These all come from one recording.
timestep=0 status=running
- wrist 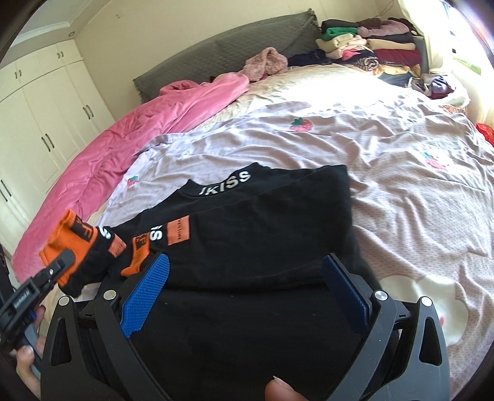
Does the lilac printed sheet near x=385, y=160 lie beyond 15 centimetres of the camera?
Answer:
yes
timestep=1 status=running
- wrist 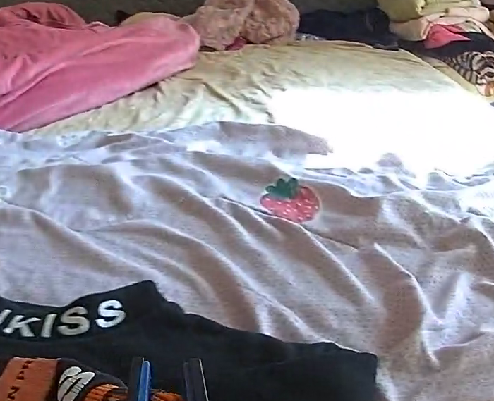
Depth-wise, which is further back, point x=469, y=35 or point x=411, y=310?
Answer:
point x=469, y=35
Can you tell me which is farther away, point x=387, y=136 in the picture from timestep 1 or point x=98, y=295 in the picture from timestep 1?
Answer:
point x=387, y=136 in the picture from timestep 1
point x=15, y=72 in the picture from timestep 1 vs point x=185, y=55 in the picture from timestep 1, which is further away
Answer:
point x=185, y=55 in the picture from timestep 1
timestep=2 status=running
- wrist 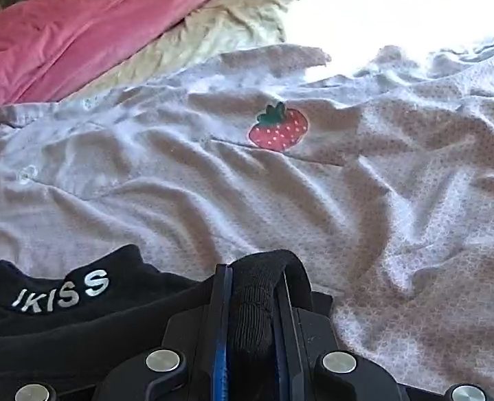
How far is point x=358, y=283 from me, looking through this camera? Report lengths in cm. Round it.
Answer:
23 centimetres
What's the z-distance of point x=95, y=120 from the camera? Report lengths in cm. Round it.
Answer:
53 centimetres
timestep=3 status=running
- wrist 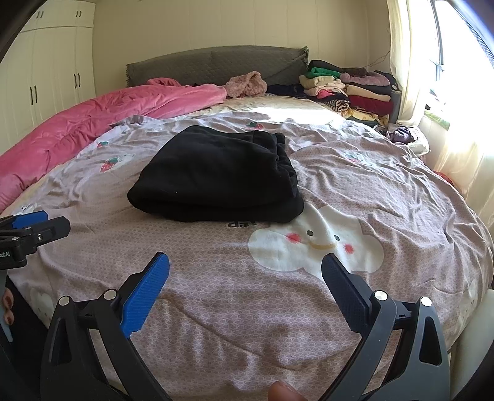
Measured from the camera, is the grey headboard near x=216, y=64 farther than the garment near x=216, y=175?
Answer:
yes
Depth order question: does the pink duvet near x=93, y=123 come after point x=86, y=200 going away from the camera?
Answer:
yes
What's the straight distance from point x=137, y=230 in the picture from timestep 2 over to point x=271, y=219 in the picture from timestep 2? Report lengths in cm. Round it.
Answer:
11 centimetres
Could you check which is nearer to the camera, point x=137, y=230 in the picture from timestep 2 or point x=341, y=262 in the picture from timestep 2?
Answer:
point x=341, y=262 in the picture from timestep 2
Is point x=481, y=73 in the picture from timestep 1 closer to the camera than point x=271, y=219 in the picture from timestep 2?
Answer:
no
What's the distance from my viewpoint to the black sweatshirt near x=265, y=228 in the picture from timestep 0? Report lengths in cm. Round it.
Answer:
24 centimetres
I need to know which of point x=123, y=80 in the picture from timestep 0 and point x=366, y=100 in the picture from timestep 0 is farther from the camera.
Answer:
point x=123, y=80 in the picture from timestep 0
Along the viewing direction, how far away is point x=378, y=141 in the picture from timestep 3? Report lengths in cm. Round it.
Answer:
43 centimetres
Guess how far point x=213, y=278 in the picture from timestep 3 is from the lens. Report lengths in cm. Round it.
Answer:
16 centimetres
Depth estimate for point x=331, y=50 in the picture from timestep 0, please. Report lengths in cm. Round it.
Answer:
114 centimetres
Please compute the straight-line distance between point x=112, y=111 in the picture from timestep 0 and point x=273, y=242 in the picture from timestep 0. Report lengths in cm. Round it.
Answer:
311 centimetres
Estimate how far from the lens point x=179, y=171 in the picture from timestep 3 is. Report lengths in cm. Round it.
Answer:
21 centimetres
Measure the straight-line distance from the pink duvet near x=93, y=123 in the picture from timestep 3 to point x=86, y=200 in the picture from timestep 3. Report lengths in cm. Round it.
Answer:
71 centimetres
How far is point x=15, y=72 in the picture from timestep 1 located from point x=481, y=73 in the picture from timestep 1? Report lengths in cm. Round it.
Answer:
143 centimetres
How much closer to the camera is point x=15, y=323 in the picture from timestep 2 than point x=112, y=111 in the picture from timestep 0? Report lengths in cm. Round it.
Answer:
181 centimetres
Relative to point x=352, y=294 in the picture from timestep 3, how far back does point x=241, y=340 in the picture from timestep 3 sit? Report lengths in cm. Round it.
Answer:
5 centimetres
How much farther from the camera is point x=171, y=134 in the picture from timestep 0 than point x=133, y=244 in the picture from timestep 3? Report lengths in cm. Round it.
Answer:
54 centimetres
